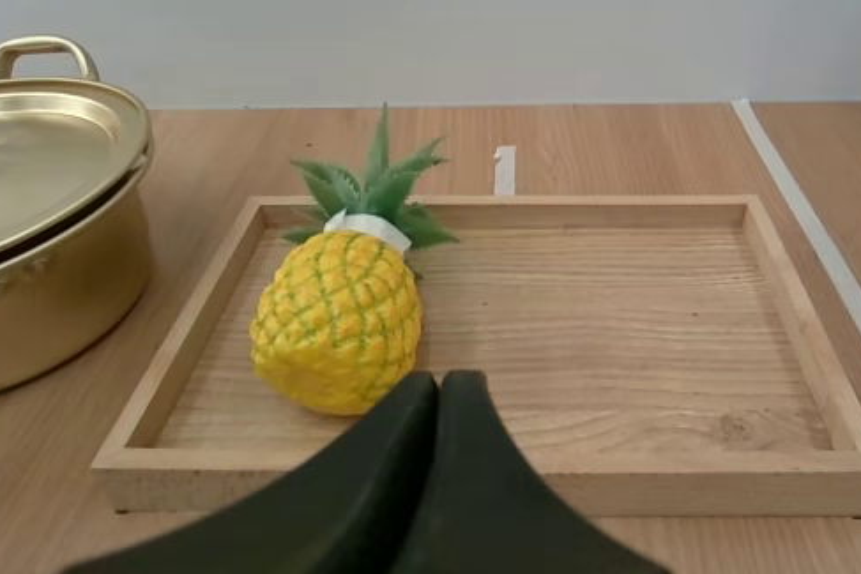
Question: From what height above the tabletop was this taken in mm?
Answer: 220 mm

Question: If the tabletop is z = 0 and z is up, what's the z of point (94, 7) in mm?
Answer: 75 mm

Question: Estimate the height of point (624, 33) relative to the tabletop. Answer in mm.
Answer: 50 mm

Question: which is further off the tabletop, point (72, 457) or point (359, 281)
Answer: point (359, 281)

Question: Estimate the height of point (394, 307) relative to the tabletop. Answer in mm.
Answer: 54 mm

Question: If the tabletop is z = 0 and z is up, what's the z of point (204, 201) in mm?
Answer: 0 mm

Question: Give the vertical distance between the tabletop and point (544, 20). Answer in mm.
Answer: 60 mm

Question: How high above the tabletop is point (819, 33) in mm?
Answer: 48 mm

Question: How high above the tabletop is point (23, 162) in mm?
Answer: 75 mm

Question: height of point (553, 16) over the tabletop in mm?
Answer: 63 mm

